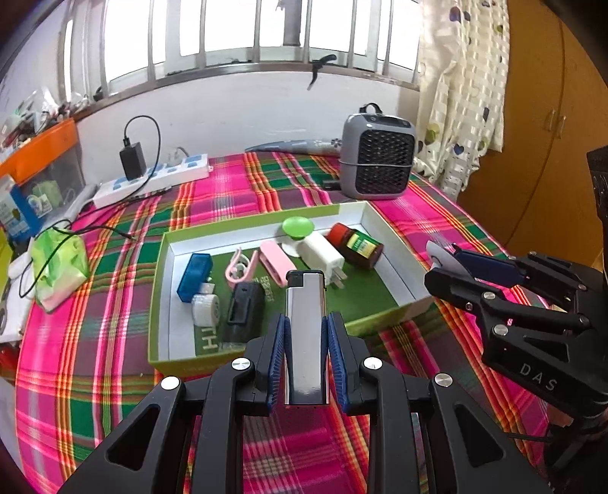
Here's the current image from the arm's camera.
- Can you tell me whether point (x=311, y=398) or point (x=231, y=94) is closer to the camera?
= point (x=311, y=398)
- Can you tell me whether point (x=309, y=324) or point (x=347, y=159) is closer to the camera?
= point (x=309, y=324)
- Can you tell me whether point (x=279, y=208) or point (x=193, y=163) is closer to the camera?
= point (x=279, y=208)
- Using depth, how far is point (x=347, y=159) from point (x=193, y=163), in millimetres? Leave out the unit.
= 280
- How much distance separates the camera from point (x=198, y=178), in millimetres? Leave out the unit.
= 384
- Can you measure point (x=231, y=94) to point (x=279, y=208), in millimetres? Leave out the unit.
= 413
